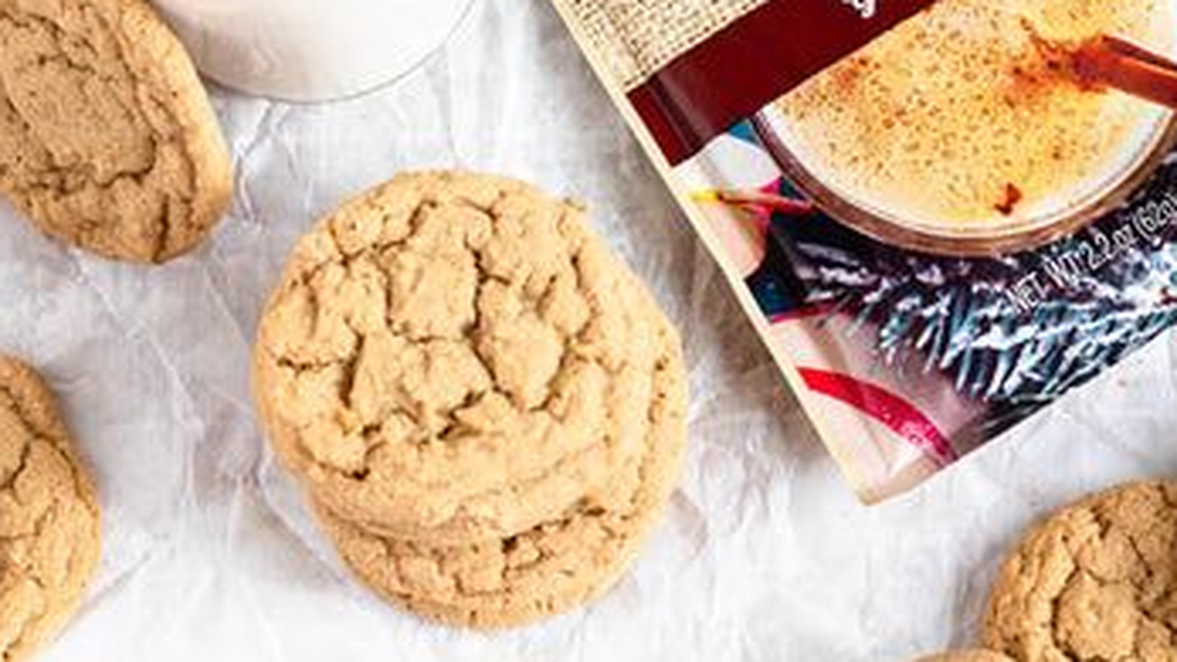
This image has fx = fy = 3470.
[request] What's the z-distance of the beige cookie at column 456, row 361 from the camera (centimeters)? Round it. Format: JSON
[reply] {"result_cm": 55}
[request] depth from camera for the spot at pixel column 737, row 358
Report lengths in centimeters. Round it. Format: JSON
[reply] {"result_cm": 60}
[request] Depth estimate for the spot at pixel column 503, row 229, please. Report lengths in centimeters. Round it. Format: JSON
[reply] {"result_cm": 56}
[request] Estimate, in the real 3D scene, the distance from the beige cookie at column 456, row 361 to the spot at pixel column 737, row 358. Report lengths in centimeters. Round it. Format: JSON
[reply] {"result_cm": 7}
[request] how about the spot at pixel column 11, row 320, is it farther than 30 cm from the camera
Format: JSON
[reply] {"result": true}
[request] Guess how far the spot at pixel column 900, row 504 is from the lens. Report lengths in centimeters. Round it. Format: JSON
[reply] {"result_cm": 60}
